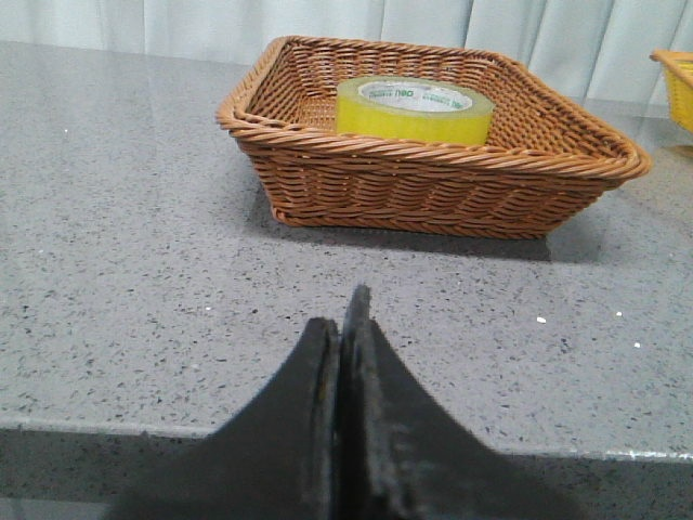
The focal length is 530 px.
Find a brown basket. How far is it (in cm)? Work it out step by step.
Position in the image: (433, 184)
Edges: (222, 127), (642, 150)
Size in the image = √((642 − 222)² + (150 − 127)²) = 421 px
Real size ≈ 23.0 cm
Distance from the camera = focal length × real size / size in the image = 530 × 23.0 / 421 = 29.0 cm
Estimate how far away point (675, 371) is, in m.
0.235
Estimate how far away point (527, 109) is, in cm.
43.6
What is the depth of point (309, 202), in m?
0.305
